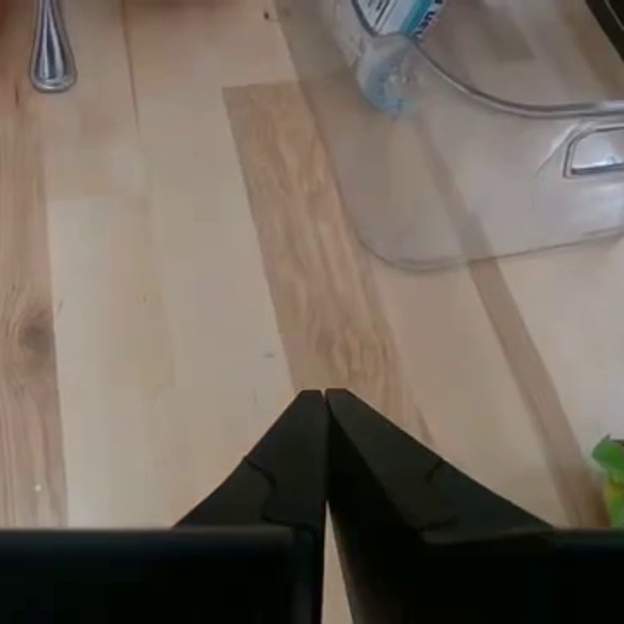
Input: what's the forward distance to the metal spoon from the fingertips along the gripper's pointing direction
Reply in plain English.
Output: The forward distance from the fingertips along the gripper's axis to the metal spoon is 20.4 centimetres.
Input: In end-effector terms, how much left/right and up/down until the tool tip points at the metal spoon? Reply in plain English.
Output: The end effector points straight at the metal spoon after shifting 12.1 centimetres to the left and 8.0 centimetres up.
